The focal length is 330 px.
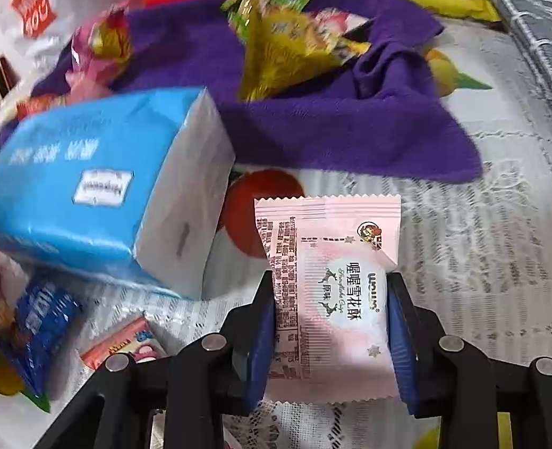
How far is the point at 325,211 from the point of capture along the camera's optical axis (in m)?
0.12

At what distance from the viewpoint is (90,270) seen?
0.12m

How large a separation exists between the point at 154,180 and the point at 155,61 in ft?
0.75

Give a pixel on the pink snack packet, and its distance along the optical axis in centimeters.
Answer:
(331, 262), 10.5 centimeters

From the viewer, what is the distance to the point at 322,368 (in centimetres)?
10.1

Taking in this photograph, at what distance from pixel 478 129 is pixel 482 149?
17mm

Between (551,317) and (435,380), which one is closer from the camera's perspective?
(435,380)

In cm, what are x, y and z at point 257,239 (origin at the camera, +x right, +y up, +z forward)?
(-0.9, -0.7, 15.7)

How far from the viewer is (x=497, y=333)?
4.26 inches

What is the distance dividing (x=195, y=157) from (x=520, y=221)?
0.16 metres

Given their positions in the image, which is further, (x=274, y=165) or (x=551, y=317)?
(x=274, y=165)

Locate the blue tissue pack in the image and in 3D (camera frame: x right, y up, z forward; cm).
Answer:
(103, 187), at (-6.6, 1.2, 11.1)

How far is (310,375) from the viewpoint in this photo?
102mm

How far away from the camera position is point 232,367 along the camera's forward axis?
0.08m

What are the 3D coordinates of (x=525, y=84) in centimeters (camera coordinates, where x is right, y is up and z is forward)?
(19.2, 10.9, 18.3)

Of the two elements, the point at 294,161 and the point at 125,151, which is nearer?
the point at 125,151

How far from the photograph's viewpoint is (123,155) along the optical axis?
0.12 meters

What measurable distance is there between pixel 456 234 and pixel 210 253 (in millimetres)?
118

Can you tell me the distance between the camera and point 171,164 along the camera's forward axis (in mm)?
118
